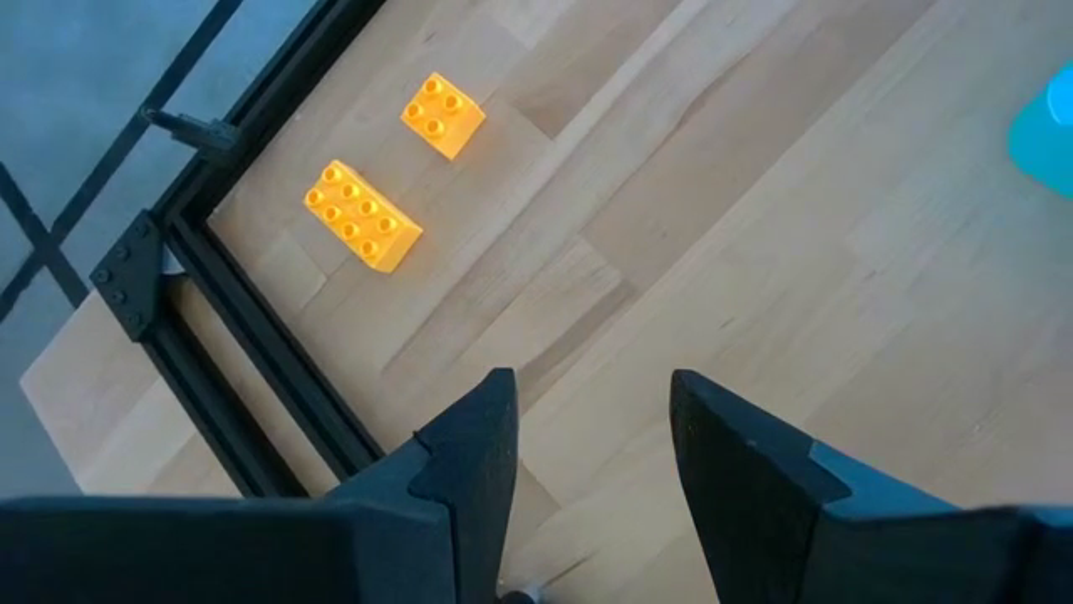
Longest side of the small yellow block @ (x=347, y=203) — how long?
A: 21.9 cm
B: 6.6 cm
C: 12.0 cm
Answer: B
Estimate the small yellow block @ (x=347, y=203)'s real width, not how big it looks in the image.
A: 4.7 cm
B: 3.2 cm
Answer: B
